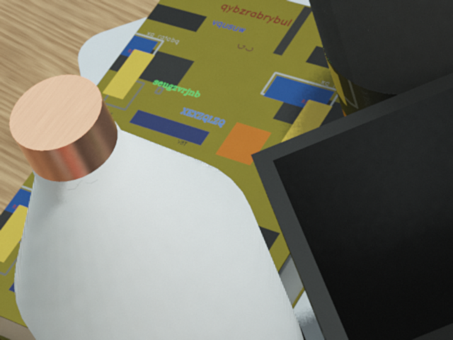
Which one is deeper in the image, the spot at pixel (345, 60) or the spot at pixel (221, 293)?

spot at pixel (345, 60)

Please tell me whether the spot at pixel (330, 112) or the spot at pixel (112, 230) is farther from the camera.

spot at pixel (330, 112)

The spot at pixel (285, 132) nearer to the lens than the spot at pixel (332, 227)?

No.

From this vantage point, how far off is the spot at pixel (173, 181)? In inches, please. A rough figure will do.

19

